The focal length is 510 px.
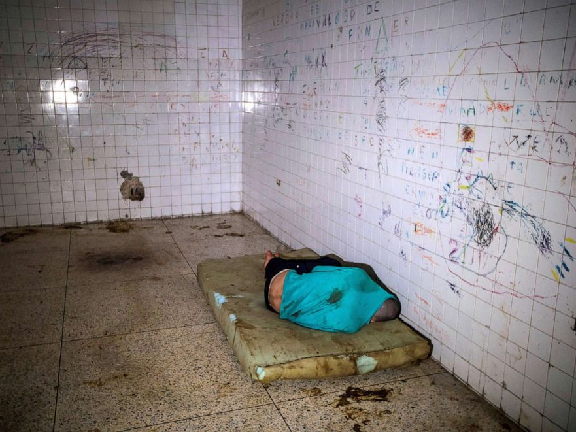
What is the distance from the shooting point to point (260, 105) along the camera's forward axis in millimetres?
5697

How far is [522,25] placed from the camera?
2368mm

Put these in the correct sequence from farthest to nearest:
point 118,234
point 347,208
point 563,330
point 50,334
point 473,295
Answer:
point 118,234
point 347,208
point 50,334
point 473,295
point 563,330

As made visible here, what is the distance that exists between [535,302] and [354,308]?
0.99m

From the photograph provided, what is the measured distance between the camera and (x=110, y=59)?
5756 millimetres

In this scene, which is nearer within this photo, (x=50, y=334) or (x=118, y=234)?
(x=50, y=334)

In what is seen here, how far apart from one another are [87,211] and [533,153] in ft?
16.7

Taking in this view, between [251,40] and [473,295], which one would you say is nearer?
[473,295]

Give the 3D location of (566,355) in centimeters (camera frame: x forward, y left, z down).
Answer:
(229, -122, 61)

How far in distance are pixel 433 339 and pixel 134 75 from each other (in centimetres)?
448

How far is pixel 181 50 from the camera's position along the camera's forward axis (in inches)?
236

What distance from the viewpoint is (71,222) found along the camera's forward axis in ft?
19.7

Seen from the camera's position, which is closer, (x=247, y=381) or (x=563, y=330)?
(x=563, y=330)

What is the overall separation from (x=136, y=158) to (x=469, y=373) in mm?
4533

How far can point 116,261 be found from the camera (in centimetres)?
484

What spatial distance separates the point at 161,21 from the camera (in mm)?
5868

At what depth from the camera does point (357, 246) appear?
3879 millimetres

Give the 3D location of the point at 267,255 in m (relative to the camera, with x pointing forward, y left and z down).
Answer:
(4.01, 0.16, 0.31)

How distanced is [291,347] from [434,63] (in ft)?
5.86

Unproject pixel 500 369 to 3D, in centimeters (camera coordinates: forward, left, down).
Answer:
(266, -108, 78)

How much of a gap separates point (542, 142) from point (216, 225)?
4284 mm

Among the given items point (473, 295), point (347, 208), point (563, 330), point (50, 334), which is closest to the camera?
point (563, 330)

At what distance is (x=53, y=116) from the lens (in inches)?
224
